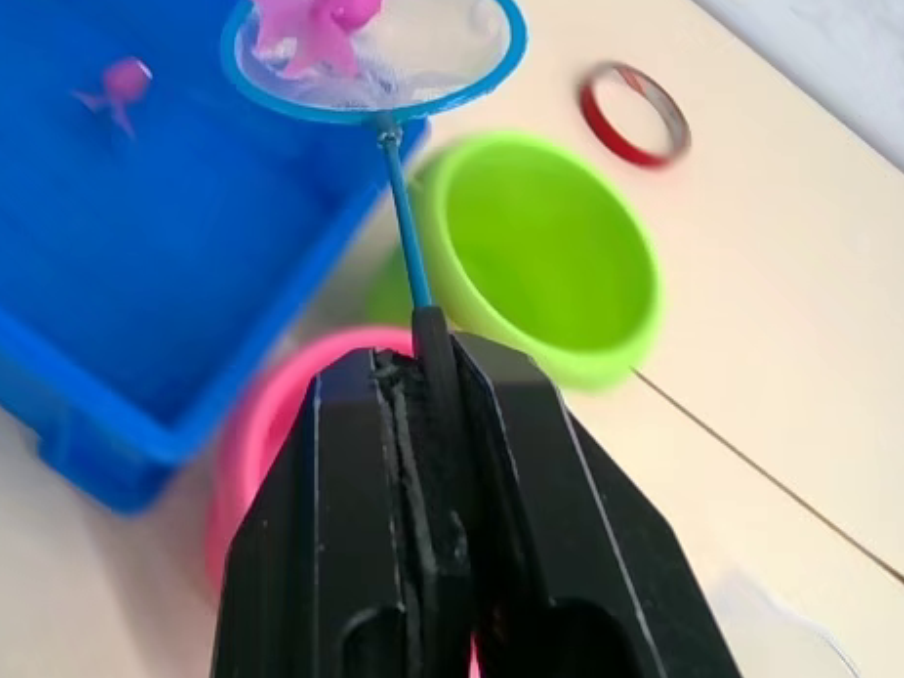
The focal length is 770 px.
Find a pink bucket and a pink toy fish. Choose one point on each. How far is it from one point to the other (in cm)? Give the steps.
Pink bucket: pixel (254, 432), depth ~ 24.0 cm
Pink toy fish: pixel (123, 81), depth ~ 33.2 cm
Difference across the image ~ 15.7 cm
Depth difference = 33.2 - 24.0 = 9.2 cm
Straight-line distance = sqrt(difference across the image**2 + depth difference**2) = sqrt(15.7**2 + 9.2**2) = 18.2 cm
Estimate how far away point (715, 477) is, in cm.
41.0
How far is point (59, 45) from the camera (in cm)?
33.8
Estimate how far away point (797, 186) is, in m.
0.58
